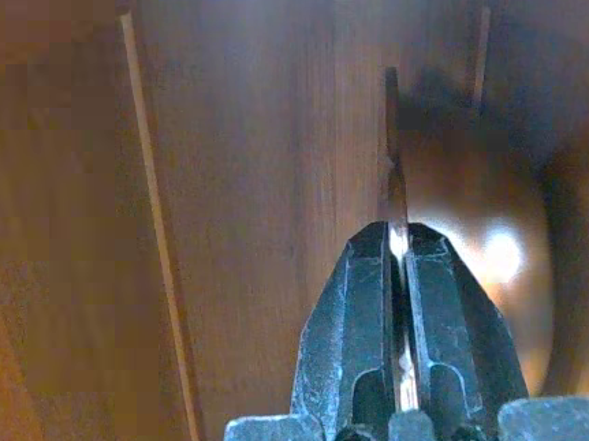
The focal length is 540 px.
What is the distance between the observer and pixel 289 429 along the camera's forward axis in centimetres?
6.4

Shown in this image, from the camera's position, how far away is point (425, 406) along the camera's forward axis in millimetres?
72

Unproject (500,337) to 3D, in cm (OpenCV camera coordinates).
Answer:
(2.9, 1.7, 7.5)

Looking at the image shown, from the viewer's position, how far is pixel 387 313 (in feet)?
0.262

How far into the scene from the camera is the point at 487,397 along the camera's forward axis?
68mm

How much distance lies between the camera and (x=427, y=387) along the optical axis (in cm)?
7.2

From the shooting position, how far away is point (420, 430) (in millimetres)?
63

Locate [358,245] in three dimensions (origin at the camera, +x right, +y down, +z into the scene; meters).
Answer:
(0.012, 0.004, 0.095)

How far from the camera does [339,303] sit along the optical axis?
0.272ft

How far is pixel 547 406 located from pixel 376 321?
0.082 feet

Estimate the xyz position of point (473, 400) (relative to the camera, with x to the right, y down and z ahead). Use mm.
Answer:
(23, 23, 67)

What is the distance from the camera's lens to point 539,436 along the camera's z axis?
0.197 feet

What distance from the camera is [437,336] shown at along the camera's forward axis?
74 millimetres
